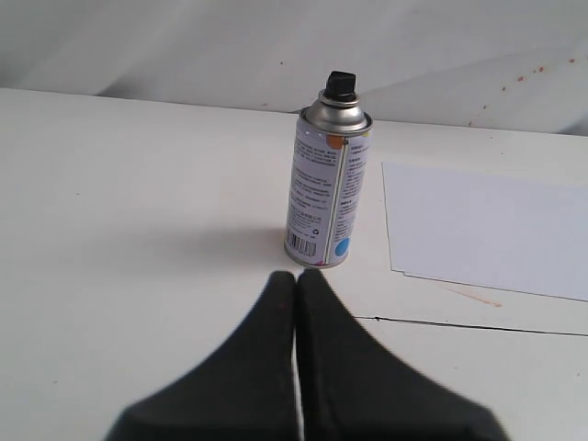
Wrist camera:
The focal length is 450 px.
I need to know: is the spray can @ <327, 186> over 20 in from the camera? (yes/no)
No
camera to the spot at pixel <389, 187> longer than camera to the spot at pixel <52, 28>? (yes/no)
No
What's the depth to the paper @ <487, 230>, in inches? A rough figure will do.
19
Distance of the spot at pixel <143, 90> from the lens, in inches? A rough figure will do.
27
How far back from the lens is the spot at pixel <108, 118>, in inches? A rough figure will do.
24
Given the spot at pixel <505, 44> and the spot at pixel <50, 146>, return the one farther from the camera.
spot at pixel <505, 44>
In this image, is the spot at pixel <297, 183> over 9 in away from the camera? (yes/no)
Yes
